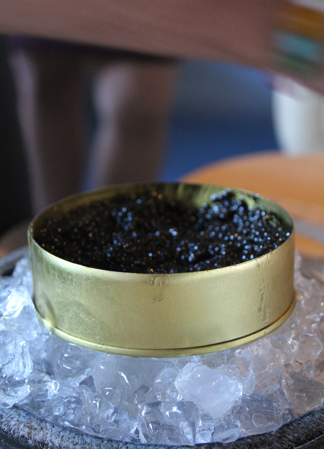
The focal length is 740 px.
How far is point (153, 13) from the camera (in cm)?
31.5
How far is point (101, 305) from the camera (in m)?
0.242
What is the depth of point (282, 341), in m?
0.260
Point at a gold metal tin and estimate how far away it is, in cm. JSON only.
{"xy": [161, 296], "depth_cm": 23.7}
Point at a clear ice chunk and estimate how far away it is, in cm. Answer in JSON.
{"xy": [207, 388], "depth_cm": 24.0}
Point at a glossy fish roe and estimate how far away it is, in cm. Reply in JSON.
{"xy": [162, 234], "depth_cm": 29.5}
